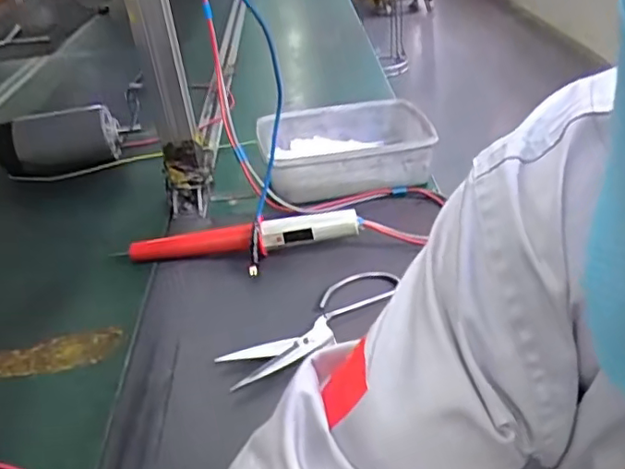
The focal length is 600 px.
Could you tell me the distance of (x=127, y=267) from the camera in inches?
26.26

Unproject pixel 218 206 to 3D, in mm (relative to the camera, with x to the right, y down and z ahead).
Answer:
(-121, -36, 783)

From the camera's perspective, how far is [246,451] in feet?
0.893

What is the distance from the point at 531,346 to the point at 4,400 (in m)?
0.483

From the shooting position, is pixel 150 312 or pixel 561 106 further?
pixel 150 312

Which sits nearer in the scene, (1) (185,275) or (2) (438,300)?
(2) (438,300)

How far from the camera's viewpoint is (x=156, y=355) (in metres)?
0.560

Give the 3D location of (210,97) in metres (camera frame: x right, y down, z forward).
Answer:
(-0.175, -0.237, 1.053)

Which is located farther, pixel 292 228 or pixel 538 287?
pixel 292 228

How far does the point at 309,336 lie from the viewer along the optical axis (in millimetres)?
538

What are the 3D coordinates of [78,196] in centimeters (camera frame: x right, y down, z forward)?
(-32.4, -5.3, 86.0)

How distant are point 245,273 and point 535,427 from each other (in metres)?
0.451

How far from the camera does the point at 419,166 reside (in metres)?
0.750

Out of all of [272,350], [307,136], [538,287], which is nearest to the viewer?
[538,287]

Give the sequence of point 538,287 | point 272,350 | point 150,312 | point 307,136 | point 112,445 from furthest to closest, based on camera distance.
point 307,136
point 150,312
point 272,350
point 112,445
point 538,287

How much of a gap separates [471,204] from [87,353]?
18.41 inches

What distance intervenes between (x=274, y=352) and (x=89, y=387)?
0.159 m

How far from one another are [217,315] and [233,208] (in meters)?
0.212

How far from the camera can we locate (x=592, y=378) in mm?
205

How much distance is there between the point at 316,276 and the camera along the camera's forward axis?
63.5 centimetres

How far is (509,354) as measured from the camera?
0.682 ft

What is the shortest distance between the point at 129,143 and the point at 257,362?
0.527 meters

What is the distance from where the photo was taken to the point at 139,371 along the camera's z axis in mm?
538
